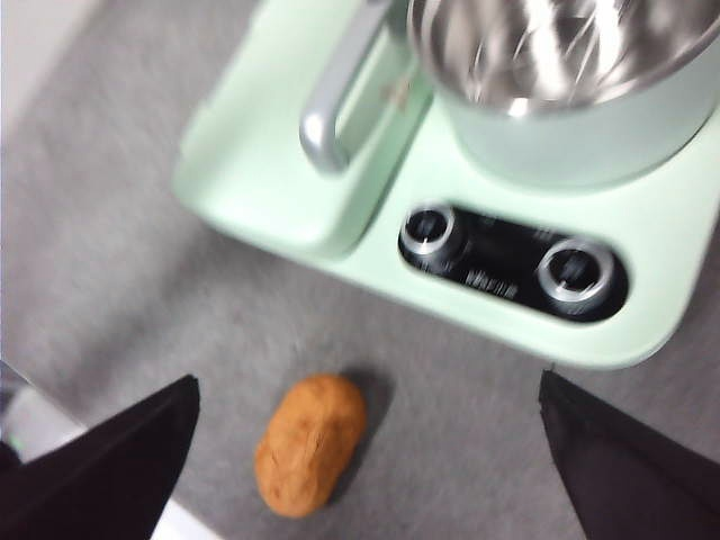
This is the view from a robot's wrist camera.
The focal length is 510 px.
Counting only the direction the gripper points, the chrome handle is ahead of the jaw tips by 8 in.
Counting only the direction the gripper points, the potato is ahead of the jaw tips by 6 in.
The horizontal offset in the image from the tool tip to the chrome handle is 1 in left.
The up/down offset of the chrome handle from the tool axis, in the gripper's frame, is 1 in up.
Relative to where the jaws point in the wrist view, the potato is 5 in down.
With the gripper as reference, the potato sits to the left.
